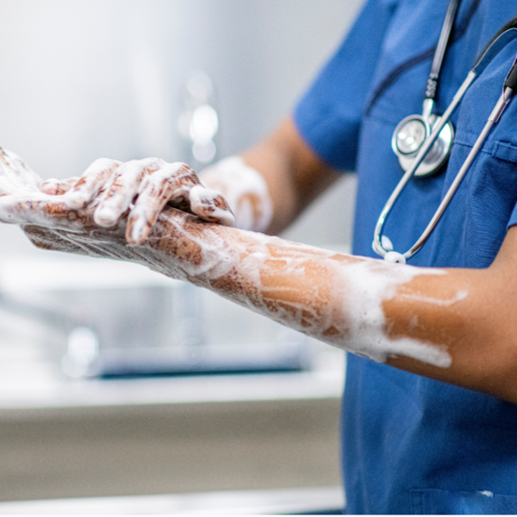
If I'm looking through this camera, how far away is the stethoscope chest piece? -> 709 millimeters
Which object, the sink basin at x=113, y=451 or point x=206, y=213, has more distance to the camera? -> the sink basin at x=113, y=451
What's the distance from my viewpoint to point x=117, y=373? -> 1162 millimeters
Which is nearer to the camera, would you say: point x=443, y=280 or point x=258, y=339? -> point x=443, y=280
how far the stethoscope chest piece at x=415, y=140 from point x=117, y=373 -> 549 millimeters
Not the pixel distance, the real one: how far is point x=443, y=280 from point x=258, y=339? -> 655 millimeters
